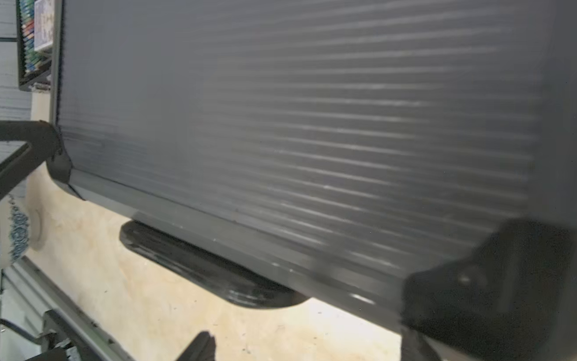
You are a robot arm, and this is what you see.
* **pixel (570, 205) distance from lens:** 6.7 centimeters
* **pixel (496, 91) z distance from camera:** 7.4 centimeters
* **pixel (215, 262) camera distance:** 13.9 centimeters
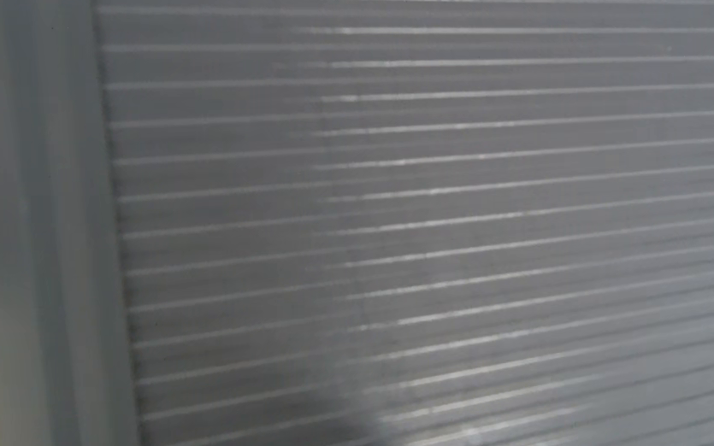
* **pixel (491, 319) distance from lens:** 9.6 centimeters
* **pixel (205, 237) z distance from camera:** 8.5 centimeters
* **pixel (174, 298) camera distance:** 8.5 centimeters
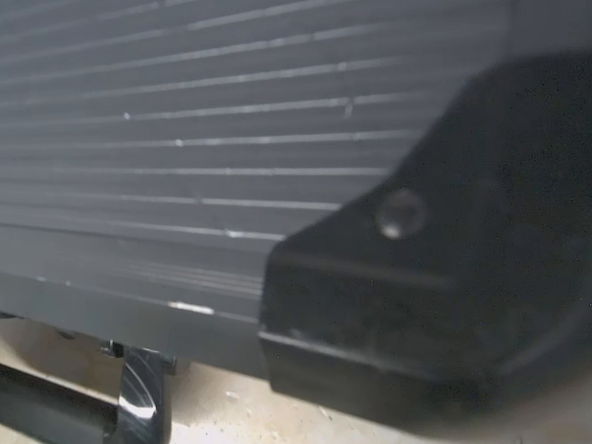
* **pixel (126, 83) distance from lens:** 7.0 centimeters
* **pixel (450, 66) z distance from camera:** 5.8 centimeters
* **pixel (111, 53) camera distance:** 7.1 centimeters
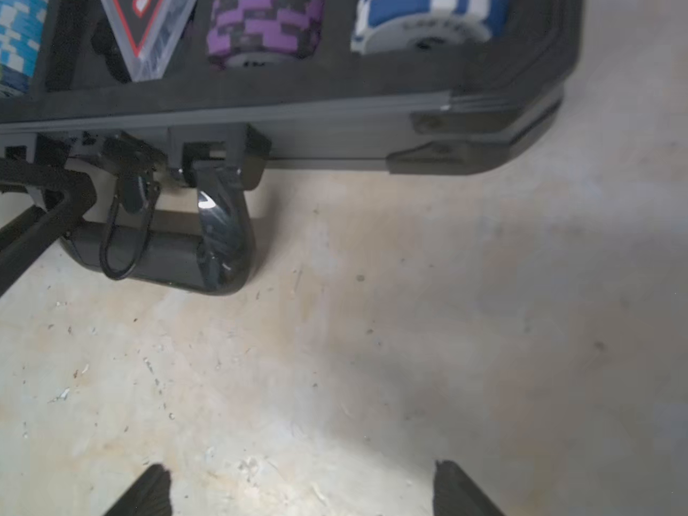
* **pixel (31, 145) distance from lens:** 15.2 centimeters
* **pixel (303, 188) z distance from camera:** 15.9 centimeters
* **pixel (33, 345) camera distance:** 20.5 centimeters
